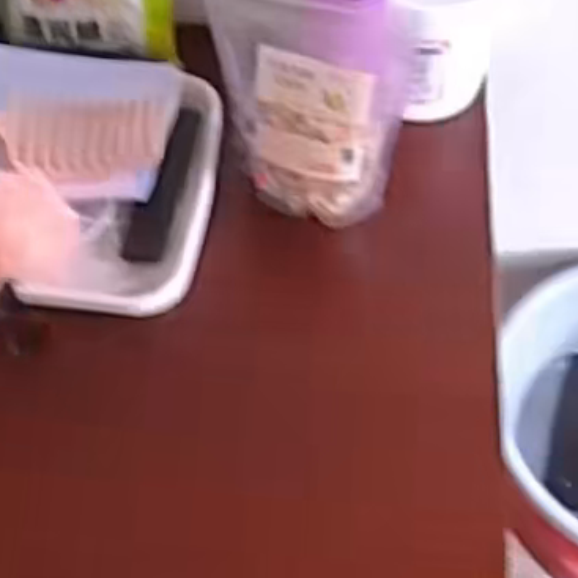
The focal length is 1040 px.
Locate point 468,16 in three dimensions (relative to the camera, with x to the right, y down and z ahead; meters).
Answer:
(0.142, -0.219, 0.854)

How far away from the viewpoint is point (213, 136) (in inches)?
32.75

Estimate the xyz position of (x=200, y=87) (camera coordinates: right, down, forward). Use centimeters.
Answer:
(-7.5, -17.1, 87.6)

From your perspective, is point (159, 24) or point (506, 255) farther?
point (506, 255)

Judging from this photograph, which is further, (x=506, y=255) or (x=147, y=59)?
(x=506, y=255)

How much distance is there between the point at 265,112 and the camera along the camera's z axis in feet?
2.46

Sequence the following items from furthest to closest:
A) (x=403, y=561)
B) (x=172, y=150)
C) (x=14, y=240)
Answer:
(x=172, y=150) → (x=14, y=240) → (x=403, y=561)

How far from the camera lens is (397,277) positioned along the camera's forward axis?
32.25 inches

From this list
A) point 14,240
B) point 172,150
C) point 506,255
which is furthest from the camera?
point 506,255

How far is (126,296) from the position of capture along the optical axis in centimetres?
76.3

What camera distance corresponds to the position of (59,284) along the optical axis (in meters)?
0.76

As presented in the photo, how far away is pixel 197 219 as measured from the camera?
31.21 inches

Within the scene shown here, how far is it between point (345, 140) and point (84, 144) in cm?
20.0

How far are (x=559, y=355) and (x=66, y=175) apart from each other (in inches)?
25.02

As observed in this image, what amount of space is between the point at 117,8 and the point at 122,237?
213mm

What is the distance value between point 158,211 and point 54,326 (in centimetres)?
12.1

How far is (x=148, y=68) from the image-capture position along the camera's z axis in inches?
34.68

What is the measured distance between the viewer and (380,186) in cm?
80.0

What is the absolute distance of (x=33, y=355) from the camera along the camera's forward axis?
0.76 meters

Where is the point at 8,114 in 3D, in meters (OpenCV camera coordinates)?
(-0.213, -0.133, 0.773)

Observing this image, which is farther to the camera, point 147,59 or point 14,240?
point 147,59

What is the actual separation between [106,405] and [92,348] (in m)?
0.05

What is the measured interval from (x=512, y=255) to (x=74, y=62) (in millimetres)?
733
